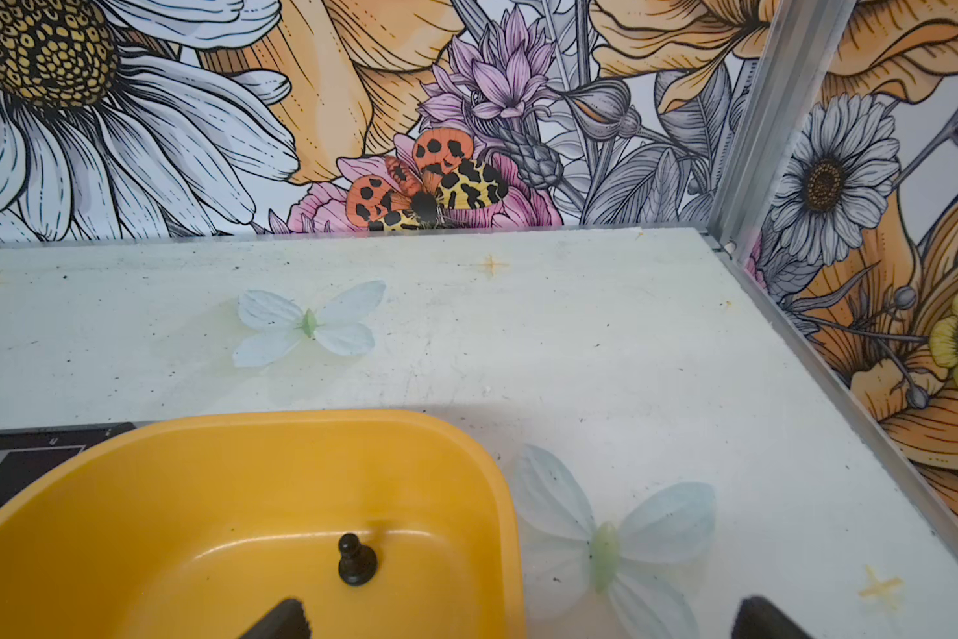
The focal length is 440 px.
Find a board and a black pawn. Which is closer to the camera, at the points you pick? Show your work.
Board: pixel (12, 460), depth ~ 20.7 cm
Black pawn: pixel (356, 561), depth ~ 18.2 cm
Comparison: 18.2 < 20.7
Closer to the camera: black pawn
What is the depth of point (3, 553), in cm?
13.3
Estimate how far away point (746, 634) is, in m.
0.086
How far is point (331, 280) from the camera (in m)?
0.344
